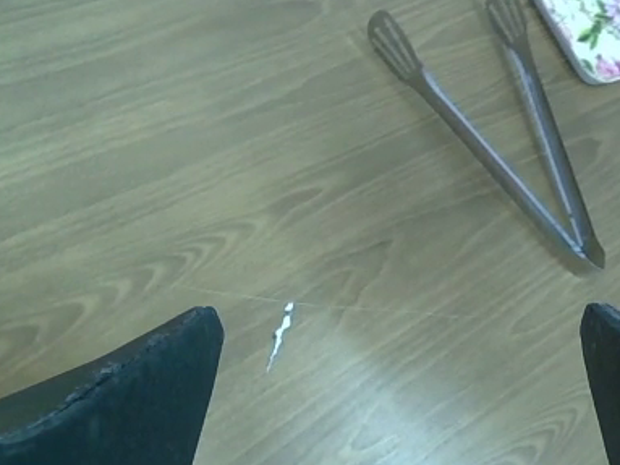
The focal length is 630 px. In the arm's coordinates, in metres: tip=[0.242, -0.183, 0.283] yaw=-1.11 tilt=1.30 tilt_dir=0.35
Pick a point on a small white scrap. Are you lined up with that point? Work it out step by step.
Small white scrap: at (290, 307)
Where the gripper would land if it went straight down: (244, 440)
Error right in the picture ≈ 0.023 m
Error up in the picture ≈ 0.087 m
Picture right, in the arm's axes = (cos(yaw), sin(yaw)) = (cos(-1.11), sin(-1.11)) = (0.445, -0.896)
Picture up, in the arm's axes = (-sin(yaw), cos(yaw)) = (0.896, 0.445)
Move = error right × picture right + error up × picture up = 0.023 × (0.445, -0.896) + 0.087 × (0.896, 0.445) = (0.088, 0.018) m
Target = tip + move = (0.242, -0.183) + (0.088, 0.018) = (0.330, -0.165) m
Distance to move = √(0.088² + 0.018²) = 0.090 m
Lined up (within 0.02 m)? 0.090 ≥ 0.02, so no
